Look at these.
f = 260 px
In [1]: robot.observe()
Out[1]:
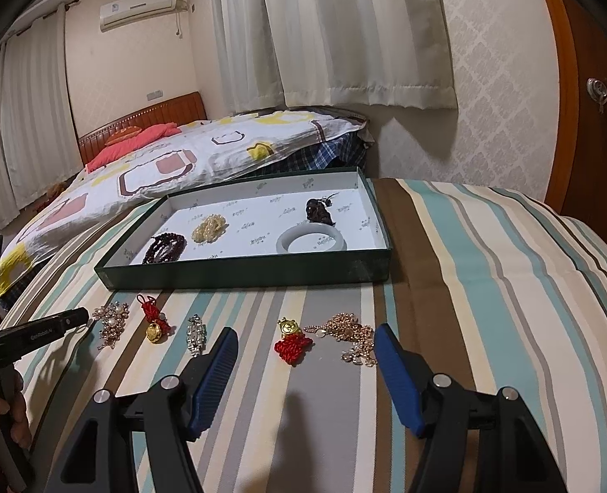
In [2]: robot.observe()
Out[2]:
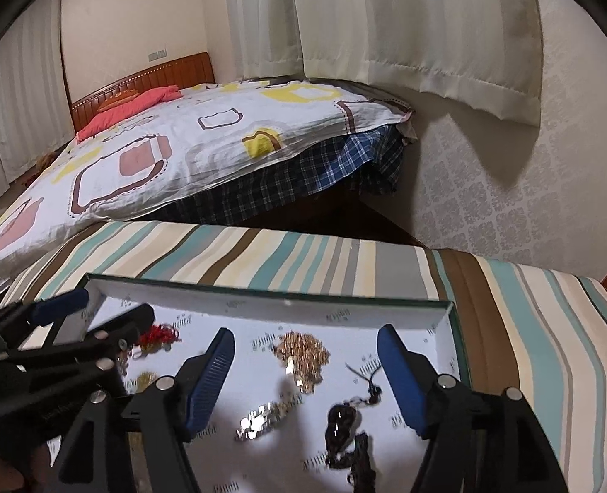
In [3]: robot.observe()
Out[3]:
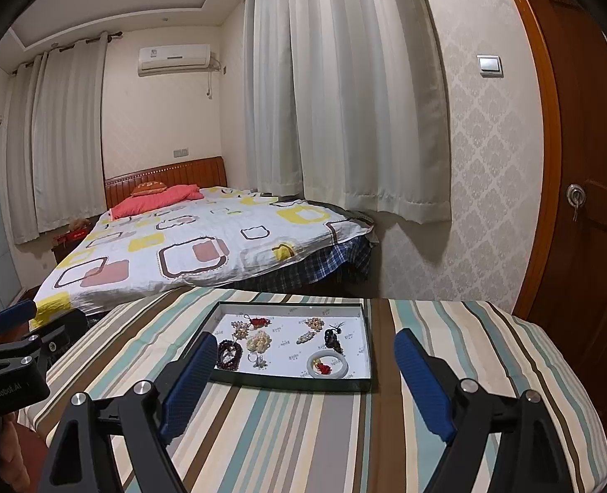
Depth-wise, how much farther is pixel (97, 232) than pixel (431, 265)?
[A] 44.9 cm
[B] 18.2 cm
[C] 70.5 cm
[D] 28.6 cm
[A]

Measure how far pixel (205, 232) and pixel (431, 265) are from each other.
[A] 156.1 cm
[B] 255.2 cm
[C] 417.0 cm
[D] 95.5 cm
[D]

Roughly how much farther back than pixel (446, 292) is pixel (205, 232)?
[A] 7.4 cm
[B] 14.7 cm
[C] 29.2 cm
[B]

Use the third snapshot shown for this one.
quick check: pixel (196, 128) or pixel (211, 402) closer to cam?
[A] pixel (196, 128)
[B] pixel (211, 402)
[B]

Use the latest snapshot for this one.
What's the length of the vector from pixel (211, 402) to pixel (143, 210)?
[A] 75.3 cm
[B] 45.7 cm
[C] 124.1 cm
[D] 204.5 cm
[D]

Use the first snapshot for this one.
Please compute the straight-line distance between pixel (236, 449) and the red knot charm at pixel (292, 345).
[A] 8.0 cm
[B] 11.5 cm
[A]

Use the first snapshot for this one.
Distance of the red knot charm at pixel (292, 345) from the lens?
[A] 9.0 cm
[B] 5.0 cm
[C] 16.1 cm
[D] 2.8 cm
[C]

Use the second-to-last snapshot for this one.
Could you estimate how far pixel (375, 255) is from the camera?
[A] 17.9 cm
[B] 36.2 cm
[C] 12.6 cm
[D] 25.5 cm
[D]

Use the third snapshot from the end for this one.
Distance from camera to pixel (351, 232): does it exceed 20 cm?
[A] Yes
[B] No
[A]

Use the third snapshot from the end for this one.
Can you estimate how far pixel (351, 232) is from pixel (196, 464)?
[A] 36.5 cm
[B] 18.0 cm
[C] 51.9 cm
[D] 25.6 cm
[D]

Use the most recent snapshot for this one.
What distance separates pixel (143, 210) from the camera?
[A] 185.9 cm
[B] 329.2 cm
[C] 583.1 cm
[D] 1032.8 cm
[A]

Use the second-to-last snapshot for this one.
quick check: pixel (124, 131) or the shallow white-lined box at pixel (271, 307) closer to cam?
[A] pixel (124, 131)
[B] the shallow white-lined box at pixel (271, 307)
[B]

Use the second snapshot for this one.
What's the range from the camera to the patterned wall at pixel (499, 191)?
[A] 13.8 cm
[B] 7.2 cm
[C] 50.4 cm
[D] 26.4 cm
[C]

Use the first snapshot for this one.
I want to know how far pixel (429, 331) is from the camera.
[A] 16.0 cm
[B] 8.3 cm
[A]

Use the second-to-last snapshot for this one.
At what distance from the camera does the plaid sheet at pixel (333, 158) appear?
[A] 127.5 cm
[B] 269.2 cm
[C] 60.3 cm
[C]

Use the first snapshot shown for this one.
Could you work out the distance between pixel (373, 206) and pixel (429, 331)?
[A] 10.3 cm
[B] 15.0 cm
[B]

